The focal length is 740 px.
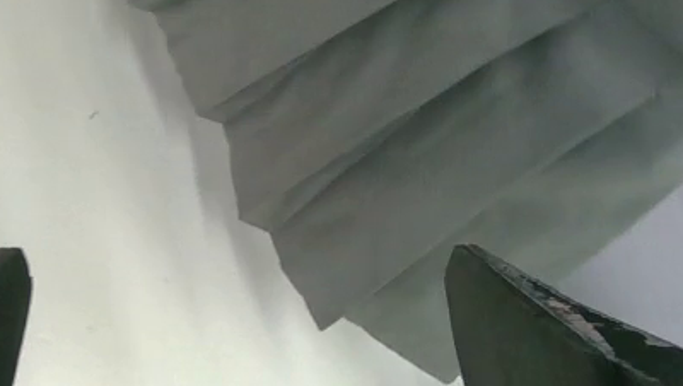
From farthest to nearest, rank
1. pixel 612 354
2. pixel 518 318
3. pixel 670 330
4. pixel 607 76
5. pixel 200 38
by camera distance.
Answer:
pixel 670 330, pixel 200 38, pixel 607 76, pixel 518 318, pixel 612 354

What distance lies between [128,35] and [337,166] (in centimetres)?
27.1

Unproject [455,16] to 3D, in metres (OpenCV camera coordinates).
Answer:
(0.053, -0.085, 0.360)

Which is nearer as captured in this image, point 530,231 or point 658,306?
point 530,231

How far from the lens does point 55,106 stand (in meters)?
0.526

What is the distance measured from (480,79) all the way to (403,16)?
5.1cm

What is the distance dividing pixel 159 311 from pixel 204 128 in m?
0.160

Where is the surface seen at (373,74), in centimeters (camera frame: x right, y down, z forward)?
(1.5, -6.2, 38.7)

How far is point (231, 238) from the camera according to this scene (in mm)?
602

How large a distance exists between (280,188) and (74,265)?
0.183m

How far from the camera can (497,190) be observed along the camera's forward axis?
36.3 centimetres

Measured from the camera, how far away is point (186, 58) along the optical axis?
45.1 cm

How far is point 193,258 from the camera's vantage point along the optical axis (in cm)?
57.3

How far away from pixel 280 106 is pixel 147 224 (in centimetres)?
18.8

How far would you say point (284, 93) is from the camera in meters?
0.422

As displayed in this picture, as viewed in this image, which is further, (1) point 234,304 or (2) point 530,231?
(1) point 234,304

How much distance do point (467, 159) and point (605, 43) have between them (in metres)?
0.081

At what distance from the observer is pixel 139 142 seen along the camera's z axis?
56.6 centimetres

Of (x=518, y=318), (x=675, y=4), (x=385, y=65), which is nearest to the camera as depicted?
(x=518, y=318)

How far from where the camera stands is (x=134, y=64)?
58.1cm

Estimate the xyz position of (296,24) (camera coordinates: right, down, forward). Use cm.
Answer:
(-2.6, -9.2, 40.1)

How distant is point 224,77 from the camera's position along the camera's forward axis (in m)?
0.430

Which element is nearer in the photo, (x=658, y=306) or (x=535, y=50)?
(x=535, y=50)
